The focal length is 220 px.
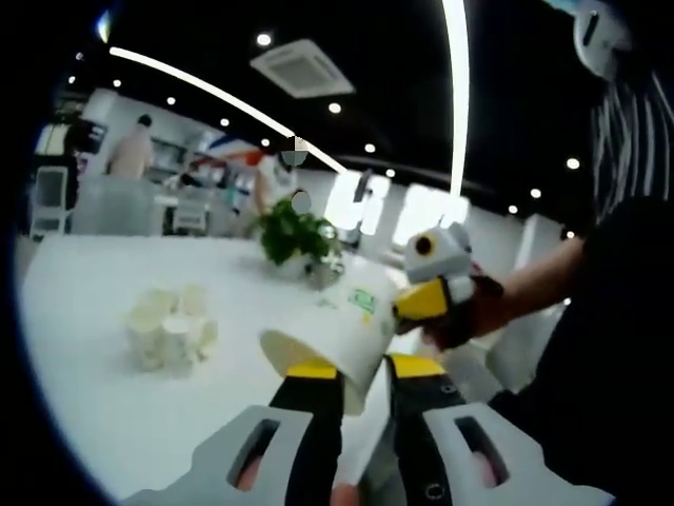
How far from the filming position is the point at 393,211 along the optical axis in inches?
208.73

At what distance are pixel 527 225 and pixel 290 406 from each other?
5.313m

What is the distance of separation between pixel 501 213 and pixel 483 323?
200.37 inches

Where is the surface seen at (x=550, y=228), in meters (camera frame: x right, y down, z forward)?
(3.683, -0.604, 3.195)

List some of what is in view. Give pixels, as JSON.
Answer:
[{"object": "otherwise open white worktop", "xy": [105, 401]}]

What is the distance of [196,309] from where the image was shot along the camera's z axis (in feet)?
1.137

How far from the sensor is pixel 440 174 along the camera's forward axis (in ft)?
14.041

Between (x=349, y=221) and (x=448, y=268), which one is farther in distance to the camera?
(x=349, y=221)

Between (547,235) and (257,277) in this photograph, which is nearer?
(257,277)

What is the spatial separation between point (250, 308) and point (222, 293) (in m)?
0.112

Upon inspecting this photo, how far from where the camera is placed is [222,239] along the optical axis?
1.175 meters

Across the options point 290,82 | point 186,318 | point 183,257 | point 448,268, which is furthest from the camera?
point 290,82

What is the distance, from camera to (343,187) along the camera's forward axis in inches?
224.51

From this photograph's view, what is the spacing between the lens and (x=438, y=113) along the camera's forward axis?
248.9cm

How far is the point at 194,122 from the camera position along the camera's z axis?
10.514 feet

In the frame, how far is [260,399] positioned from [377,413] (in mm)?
197

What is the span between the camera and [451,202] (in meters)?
4.774

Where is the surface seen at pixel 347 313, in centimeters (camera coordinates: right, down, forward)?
(-0.7, 2.8, 11.4)
